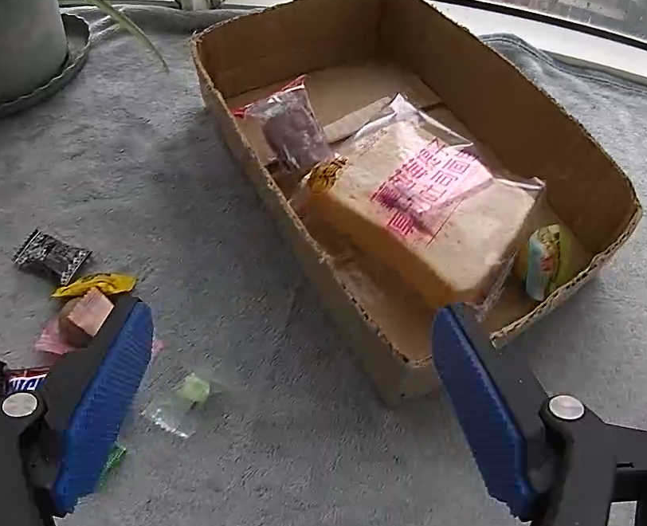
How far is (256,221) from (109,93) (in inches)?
7.15

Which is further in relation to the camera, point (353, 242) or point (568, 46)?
point (568, 46)

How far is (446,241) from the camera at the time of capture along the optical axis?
234 millimetres

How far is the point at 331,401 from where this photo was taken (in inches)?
9.22

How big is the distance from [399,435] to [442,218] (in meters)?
0.107

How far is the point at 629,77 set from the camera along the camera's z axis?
36.5cm

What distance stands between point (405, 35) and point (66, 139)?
0.892 feet

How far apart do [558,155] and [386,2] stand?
180 mm

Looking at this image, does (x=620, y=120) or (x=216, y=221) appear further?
(x=620, y=120)

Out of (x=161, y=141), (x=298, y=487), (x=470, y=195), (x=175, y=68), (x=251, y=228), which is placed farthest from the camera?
(x=175, y=68)

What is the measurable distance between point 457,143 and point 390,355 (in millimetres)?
139

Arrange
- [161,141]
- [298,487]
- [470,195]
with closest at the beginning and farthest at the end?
[298,487]
[470,195]
[161,141]

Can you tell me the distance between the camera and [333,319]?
24.7cm

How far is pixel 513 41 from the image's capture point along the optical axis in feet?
1.175

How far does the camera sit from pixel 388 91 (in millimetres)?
345

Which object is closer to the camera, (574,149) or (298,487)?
(298,487)

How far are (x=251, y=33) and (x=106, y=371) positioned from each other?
287mm

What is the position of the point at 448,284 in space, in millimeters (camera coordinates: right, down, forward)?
(58, 11, 225)

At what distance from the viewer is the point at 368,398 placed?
0.769ft

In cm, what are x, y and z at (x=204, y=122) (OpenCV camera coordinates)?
(-8.4, -9.9, 33.2)

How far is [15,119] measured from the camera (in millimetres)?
335

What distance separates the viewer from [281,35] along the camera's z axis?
324 mm

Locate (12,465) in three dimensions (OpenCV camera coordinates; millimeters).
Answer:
(-45, 33, 59)
